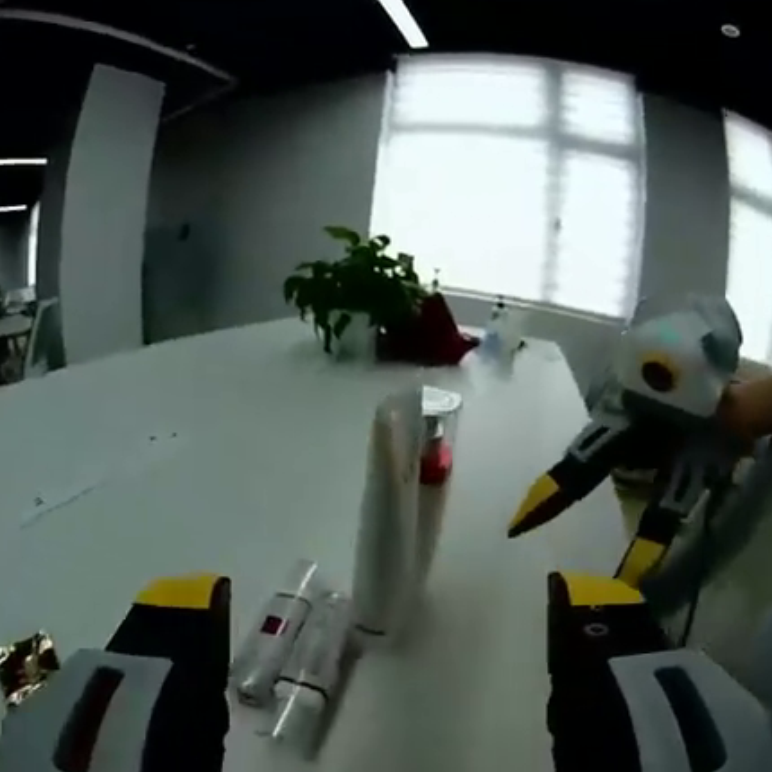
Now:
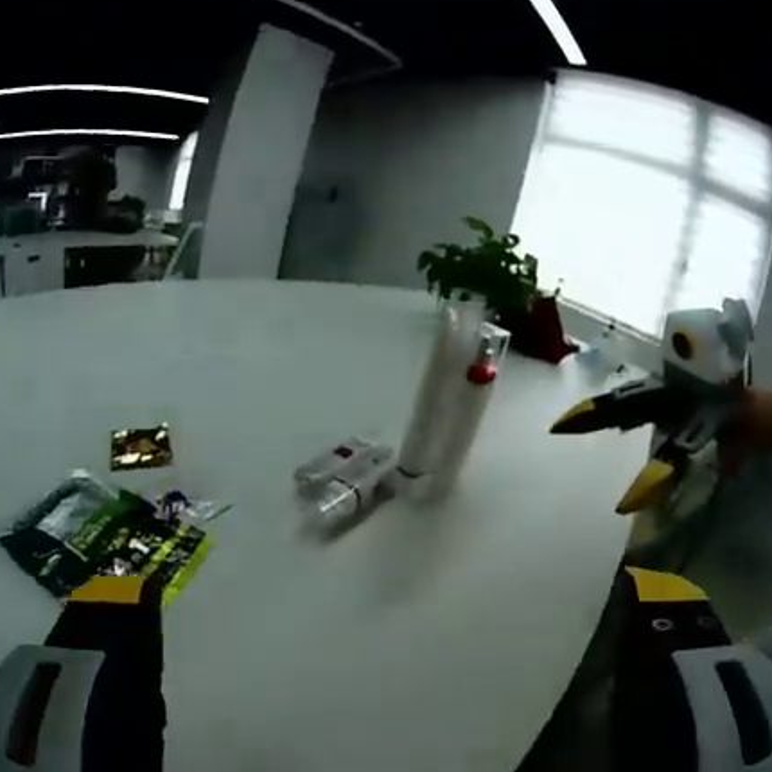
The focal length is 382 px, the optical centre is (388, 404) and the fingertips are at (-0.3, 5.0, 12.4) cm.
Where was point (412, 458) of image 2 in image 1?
[375, 614]
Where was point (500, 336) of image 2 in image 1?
[449, 410]
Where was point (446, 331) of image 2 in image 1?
[387, 426]
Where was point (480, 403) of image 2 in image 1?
[437, 504]
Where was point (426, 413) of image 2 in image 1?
[382, 548]
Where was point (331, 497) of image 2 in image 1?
[287, 711]
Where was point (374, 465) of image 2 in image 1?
[323, 632]
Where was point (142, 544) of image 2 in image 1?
out of view
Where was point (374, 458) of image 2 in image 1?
[318, 621]
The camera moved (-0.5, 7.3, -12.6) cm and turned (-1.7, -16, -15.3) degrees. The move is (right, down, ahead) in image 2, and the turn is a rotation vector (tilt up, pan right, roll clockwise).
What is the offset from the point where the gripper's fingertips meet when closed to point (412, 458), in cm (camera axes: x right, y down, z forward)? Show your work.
Same point in image 1: (375, 614)
Lens distortion: too large to triangulate
Depth ~ 32.9 cm
Right of the camera = (x - centre x) * depth / focal length = (412 - 388) * 32.9 / 382 = 2.1 cm
Down from the camera = (y - centre y) * depth / focal length = (458 - 404) * 32.9 / 382 = 4.7 cm
Offset = (right, down, depth) - fingertips = (2.1, 4.7, 32.9) - (-0.3, 5.0, 12.4) = (2.4, -0.3, 20.5) cm
Would closing now pinch that exact spot? no
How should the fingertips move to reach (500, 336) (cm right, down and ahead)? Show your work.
Same point in image 1: (449, 410)
Lens distortion: small
With the camera's turn undone = (449, 410) rotated by (1.7, 16, 15.3) degrees = (563, 431)
Parallax in y = 431 - 336 = 95 px
Pixels from centre = 431 - 404 = 27 px
Depth = (focal length * move down - pixels from centre * move ahead) / parallax = (382 * 7.3 - 27 * (-12.6)) / 95 = (2788.6 - (-340.2)) / 95 = 3128.8 / 95 = 32.9 cm
Right of the camera ~ 10.0 cm
Down from the camera ~ -6.1 cm
Offset = (right, down, depth) - fingertips = (10.0, -6.1, 32.9) - (-0.3, 5.0, 12.4) = (10.3, -11.1, 20.5) cm
Would closing now pinch that exact spot? no
